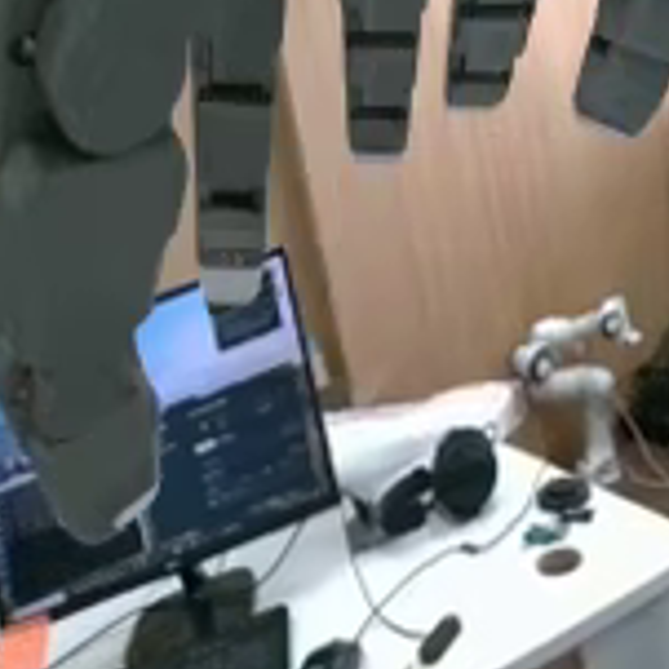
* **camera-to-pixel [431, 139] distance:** 2.69 meters
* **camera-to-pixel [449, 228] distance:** 2.71 meters
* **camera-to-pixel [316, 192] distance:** 2.57 meters
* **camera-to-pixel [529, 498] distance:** 0.98 meters
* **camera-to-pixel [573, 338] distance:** 2.62 meters
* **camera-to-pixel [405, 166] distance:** 2.66 meters
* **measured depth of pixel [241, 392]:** 0.97 meters
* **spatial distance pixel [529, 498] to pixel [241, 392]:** 0.48 meters
